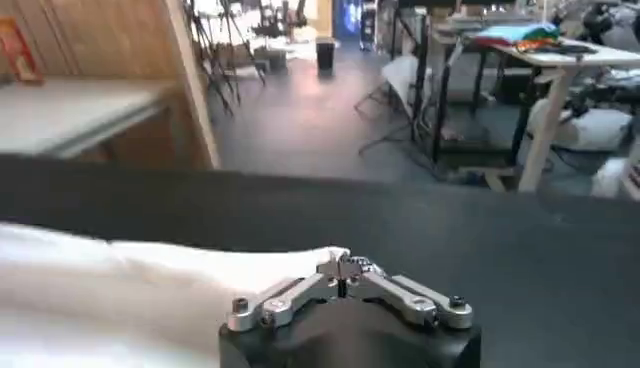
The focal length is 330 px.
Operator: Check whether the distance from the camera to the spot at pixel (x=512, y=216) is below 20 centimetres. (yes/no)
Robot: No
